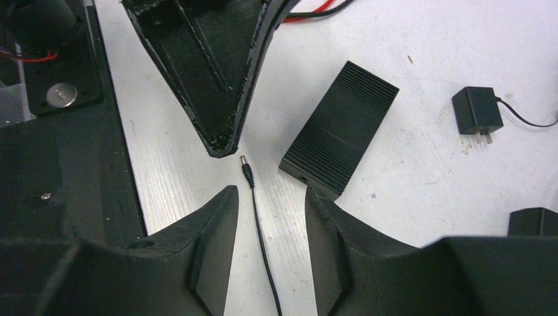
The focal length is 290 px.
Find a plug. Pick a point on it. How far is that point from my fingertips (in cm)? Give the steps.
Where the fingertips would meet: pixel (271, 192), depth ≈ 14.9 cm
Plug: pixel (475, 100), depth ≈ 31.1 cm
Ahead = object depth - fingertip depth = 31.1 - 14.9 = 16.2 cm
Right of the fingertips ≈ 22.2 cm
Down from the fingertips ≈ -8.1 cm
Total distance = √(ahead² + right² + down²) = √(16.2² + 22.2² + (-8.1)²) = 28.7 cm
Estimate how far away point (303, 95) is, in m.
0.326
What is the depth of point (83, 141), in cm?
29.0
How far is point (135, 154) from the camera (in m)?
0.290
